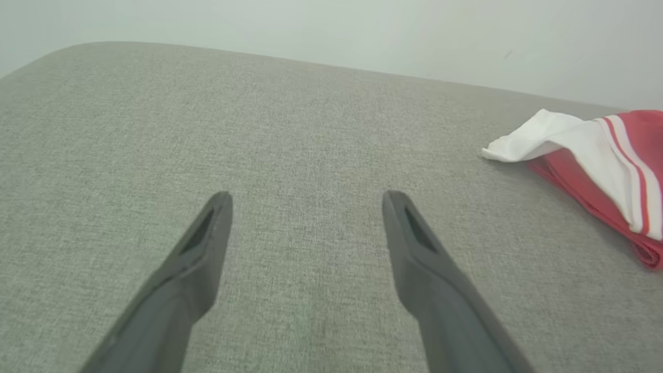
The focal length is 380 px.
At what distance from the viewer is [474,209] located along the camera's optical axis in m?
0.246

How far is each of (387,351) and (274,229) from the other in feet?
0.285

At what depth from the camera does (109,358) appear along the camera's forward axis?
5.8cm

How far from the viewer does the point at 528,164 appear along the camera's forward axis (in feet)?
0.957

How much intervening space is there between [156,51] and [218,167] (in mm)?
251

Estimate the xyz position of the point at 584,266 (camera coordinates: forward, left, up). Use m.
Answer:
(0.223, -0.147, -0.047)

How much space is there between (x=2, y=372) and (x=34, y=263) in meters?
0.055

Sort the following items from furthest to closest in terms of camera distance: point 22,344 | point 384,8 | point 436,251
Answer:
point 384,8 → point 22,344 → point 436,251

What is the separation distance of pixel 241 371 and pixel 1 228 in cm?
15.5

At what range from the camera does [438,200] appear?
24.8 centimetres

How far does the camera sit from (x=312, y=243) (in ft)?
0.680

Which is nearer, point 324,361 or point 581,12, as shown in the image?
point 324,361

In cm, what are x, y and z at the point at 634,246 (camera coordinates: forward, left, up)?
(23.5, -18.6, -3.7)

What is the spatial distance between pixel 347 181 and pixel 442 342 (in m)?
0.181

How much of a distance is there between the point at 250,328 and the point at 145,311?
0.108 metres

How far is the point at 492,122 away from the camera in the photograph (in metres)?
0.351

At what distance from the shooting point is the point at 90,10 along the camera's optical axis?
563mm

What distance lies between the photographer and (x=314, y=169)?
0.253 metres

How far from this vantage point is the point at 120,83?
0.322 metres

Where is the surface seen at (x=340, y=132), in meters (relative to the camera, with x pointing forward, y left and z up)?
(0.294, -0.007, 0.042)

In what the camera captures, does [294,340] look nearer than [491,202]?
Yes

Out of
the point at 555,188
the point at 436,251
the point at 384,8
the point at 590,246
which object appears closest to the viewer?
the point at 436,251

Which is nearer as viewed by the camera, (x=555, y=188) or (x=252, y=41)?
(x=555, y=188)
